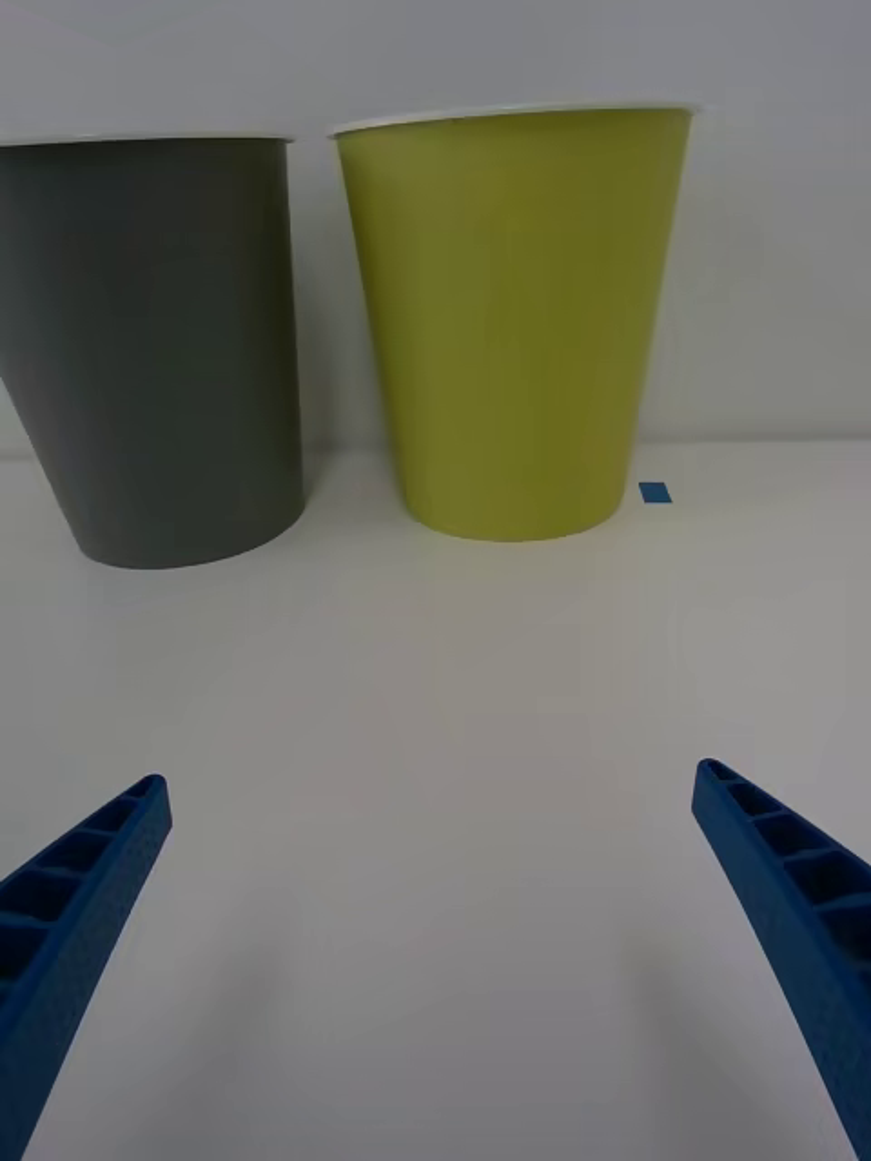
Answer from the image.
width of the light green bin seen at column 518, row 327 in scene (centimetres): 17.0
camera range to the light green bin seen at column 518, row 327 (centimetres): 37.9
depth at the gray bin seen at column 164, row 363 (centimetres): 37.9
